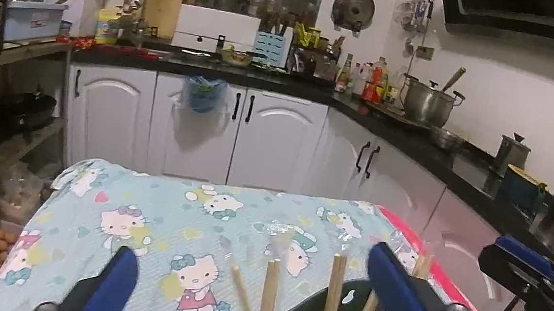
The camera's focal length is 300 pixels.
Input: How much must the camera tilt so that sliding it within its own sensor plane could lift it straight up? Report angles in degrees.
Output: 20 deg
